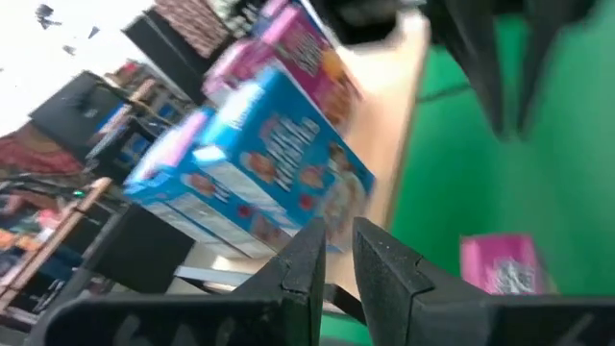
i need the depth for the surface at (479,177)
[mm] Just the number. 374
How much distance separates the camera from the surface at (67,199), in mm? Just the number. 2601
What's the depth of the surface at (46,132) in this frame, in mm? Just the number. 2772
